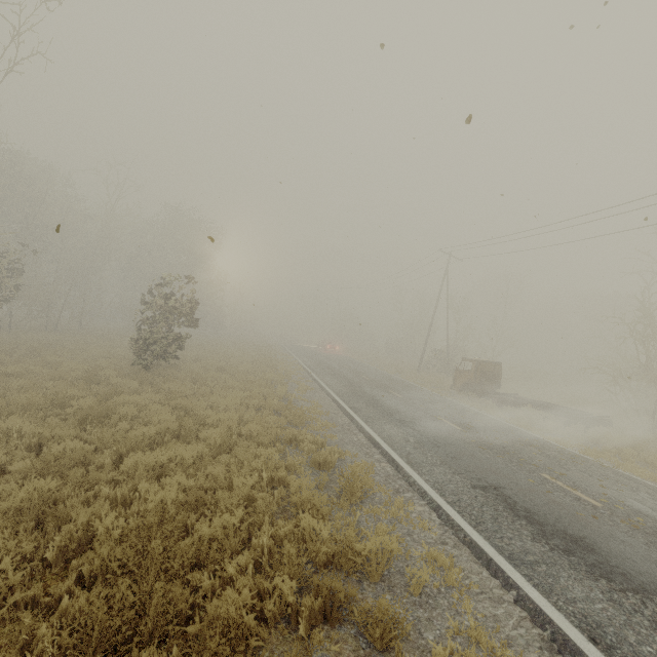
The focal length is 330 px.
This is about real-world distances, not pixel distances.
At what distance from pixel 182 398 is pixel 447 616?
9877 mm

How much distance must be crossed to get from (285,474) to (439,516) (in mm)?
3102

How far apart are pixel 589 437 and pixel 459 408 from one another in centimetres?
522

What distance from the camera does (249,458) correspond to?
750 cm

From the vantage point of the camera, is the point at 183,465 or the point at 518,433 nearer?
the point at 183,465

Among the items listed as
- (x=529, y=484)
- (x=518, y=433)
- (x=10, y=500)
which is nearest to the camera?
(x=10, y=500)

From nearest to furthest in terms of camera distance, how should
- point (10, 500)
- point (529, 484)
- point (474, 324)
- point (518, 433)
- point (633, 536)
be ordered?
point (10, 500), point (633, 536), point (529, 484), point (518, 433), point (474, 324)

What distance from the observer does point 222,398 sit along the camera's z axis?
40.5 feet

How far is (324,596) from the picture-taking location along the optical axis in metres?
3.74

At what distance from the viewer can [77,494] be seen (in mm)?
5582

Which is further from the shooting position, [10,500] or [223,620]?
[10,500]

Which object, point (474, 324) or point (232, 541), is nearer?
point (232, 541)

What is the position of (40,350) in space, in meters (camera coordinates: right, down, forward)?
(-14.45, 1.11, 16.48)

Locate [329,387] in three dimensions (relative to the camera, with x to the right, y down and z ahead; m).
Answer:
(0.03, 3.16, 17.58)

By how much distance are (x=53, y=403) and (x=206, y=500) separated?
7.18 metres

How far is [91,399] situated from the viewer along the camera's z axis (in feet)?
30.3

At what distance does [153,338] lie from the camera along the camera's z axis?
15406 mm

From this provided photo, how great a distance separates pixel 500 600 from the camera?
4.41 meters

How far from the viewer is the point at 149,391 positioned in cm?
1217

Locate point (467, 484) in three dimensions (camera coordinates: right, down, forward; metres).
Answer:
(3.18, 3.56, 7.51)
